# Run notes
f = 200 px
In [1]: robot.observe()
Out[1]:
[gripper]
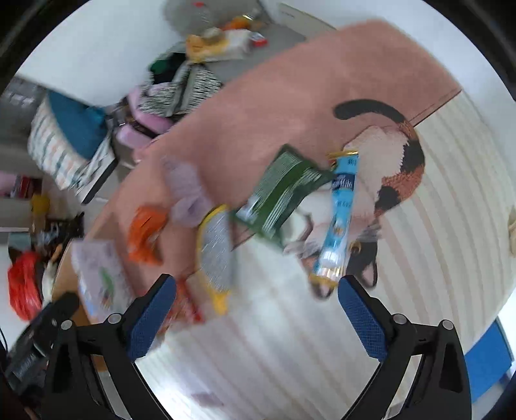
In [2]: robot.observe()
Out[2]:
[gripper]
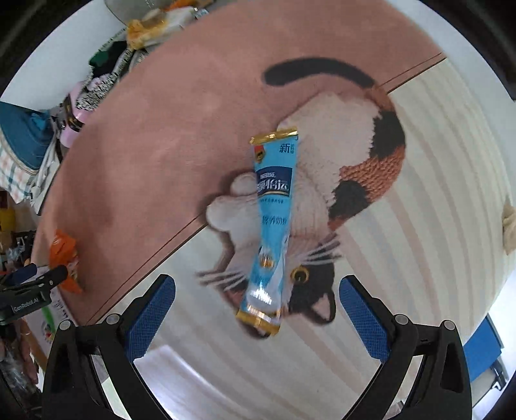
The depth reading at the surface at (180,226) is 18.2 cm.
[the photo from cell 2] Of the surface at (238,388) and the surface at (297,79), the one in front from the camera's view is the surface at (297,79).
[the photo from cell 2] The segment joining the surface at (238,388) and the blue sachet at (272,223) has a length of 23.0 cm.
